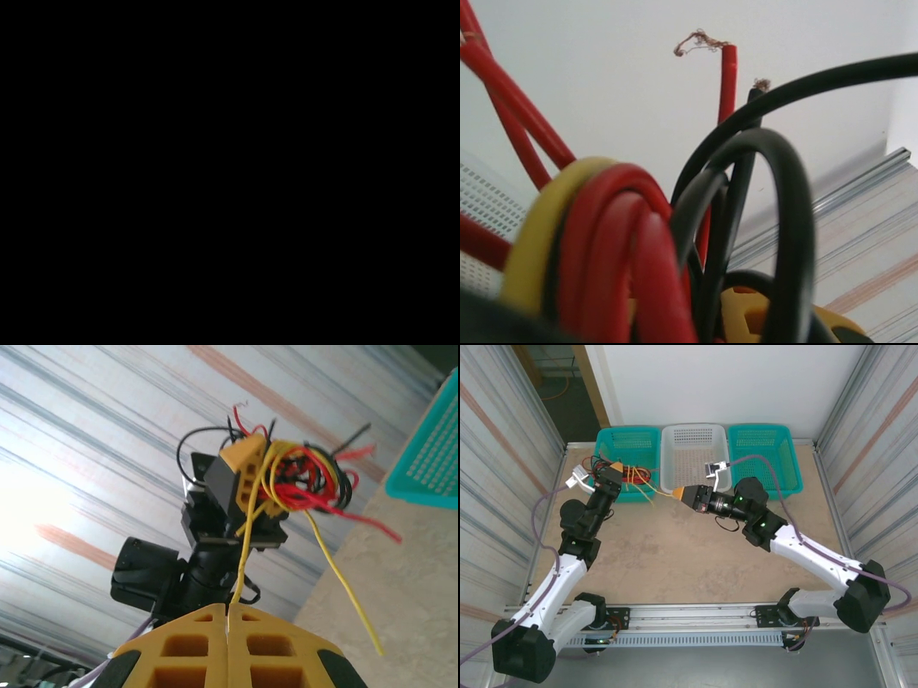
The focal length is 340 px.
Give me the depth of pixel (x=862, y=36). [mm]

718 mm.

Give me the depth of pixel (x=479, y=128). [mm]

546 mm.

Give me the depth of pixel (x=877, y=307). [mm]

783 mm.

Give me the depth of pixel (x=913, y=266). [mm]

807 mm.

Give me the depth of pixel (x=783, y=80). [mm]

715 mm.

